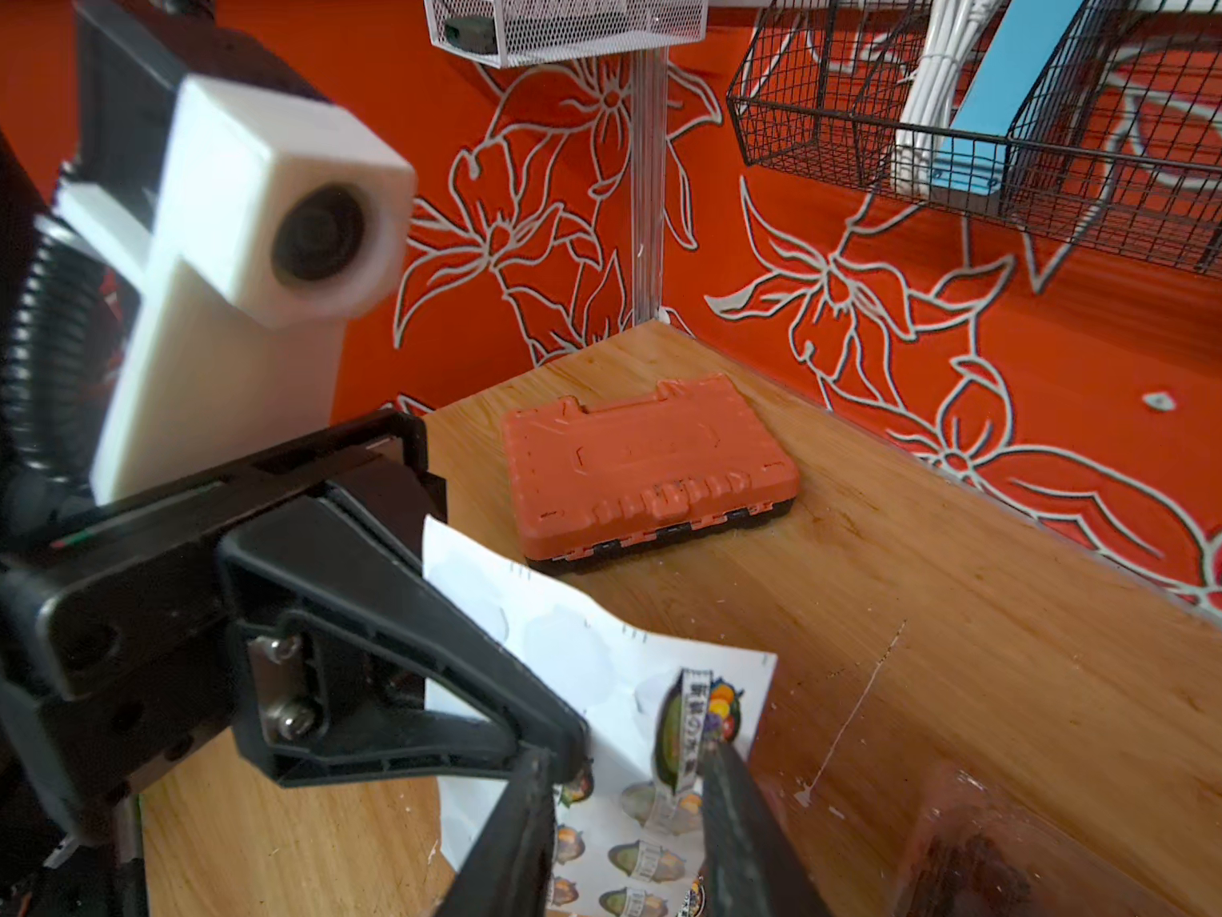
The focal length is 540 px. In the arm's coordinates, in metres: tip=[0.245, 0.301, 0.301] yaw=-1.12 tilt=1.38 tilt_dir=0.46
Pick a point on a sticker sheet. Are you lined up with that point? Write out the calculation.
Sticker sheet: at (660, 691)
Where the gripper would land if lowered straight down: (640, 883)
Error right in the picture ≈ 0.005 m
Error up in the picture ≈ 0.014 m
Picture right, in the arm's axes = (cos(yaw), sin(yaw)) = (cos(-1.12), sin(-1.12)) = (0.436, -0.900)
Picture up, in the arm's axes = (-sin(yaw), cos(yaw)) = (0.900, 0.436)
Move = error right × picture right + error up × picture up = 0.005 × (0.436, -0.900) + 0.014 × (0.900, 0.436) = (0.015, 0.002) m
New position = tip + move = (0.245, 0.301) + (0.015, 0.002) = (0.260, 0.303) m
Distance to move = √(0.015² + 0.002²) = 0.015 m
Lined up (within 0.02 m)? 0.015 < 0.02, so yes
